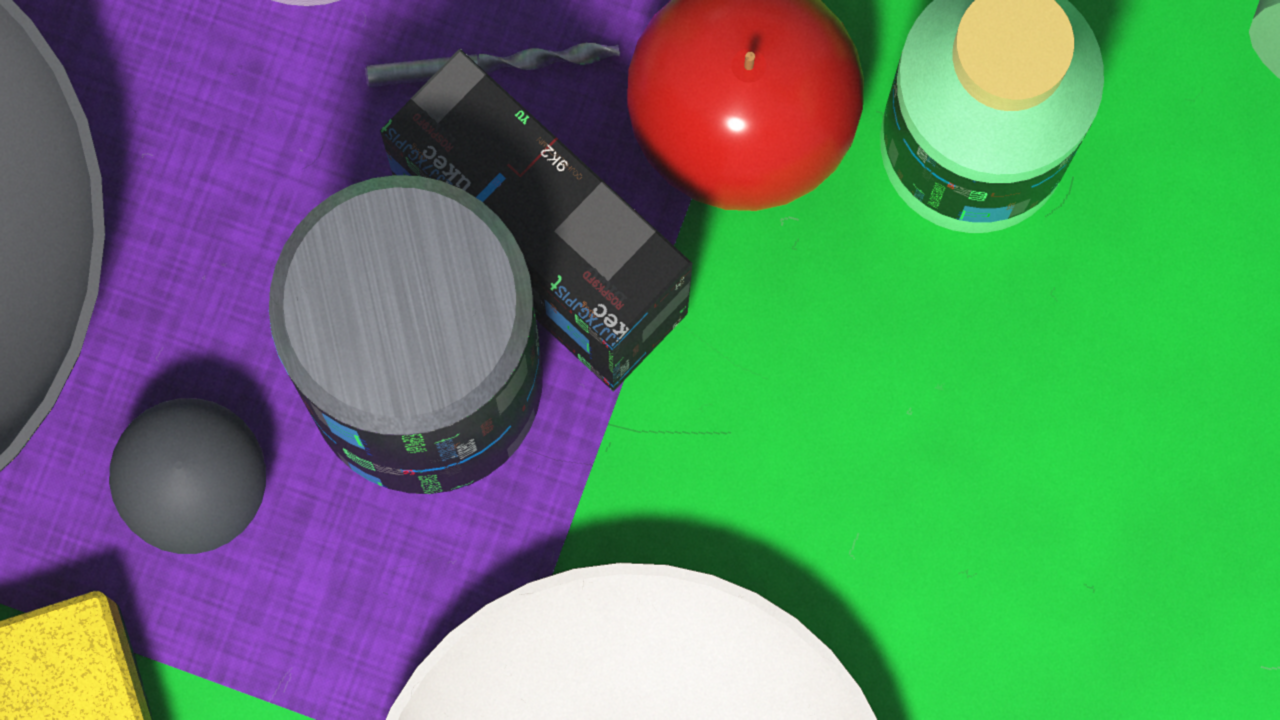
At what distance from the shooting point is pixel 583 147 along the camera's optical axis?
3.449 feet

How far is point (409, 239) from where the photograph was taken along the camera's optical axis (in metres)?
0.922

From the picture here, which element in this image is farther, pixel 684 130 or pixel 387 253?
pixel 684 130

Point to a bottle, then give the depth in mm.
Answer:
[989,109], 957 mm

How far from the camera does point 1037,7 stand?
0.945 m

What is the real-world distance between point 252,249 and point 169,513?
0.091 meters

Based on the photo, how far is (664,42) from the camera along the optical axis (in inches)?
39.50

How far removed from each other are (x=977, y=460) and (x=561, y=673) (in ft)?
0.433

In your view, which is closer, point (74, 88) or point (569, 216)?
point (569, 216)

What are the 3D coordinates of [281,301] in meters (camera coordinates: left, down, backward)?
(0.089, -0.015, -0.920)

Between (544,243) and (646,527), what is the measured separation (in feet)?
0.348

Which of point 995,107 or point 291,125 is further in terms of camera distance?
point 291,125

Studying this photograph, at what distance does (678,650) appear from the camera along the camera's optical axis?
3.336ft

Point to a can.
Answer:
(409, 332)

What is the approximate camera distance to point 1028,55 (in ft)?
3.095

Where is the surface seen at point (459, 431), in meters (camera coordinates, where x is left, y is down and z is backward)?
(0.046, 0.018, -0.934)

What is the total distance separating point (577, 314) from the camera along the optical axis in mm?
966

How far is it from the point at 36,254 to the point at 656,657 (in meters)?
0.206

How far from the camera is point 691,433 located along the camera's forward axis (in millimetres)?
1040
